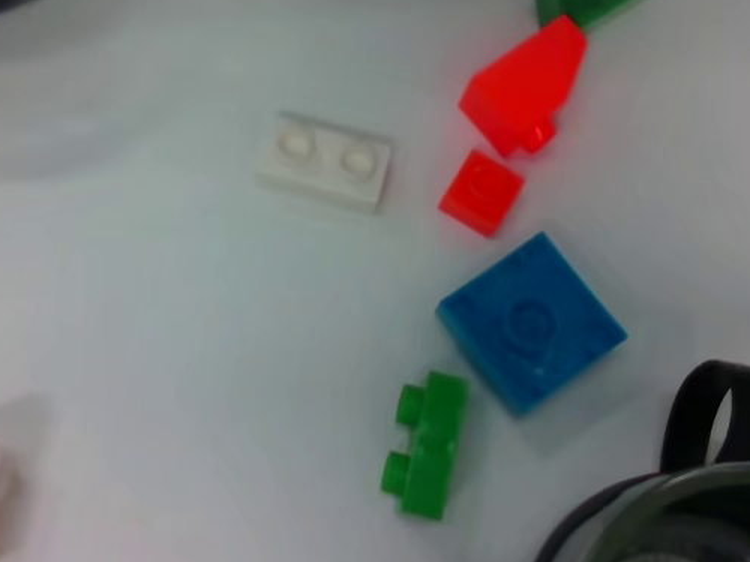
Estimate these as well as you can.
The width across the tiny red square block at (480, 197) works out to 1.5 cm.
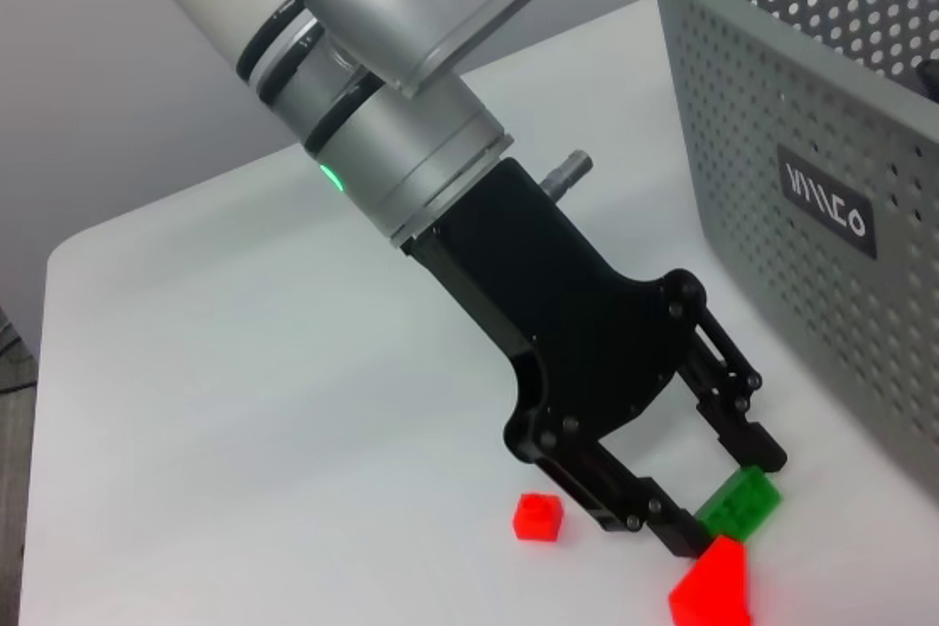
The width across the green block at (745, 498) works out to 1.9 cm.
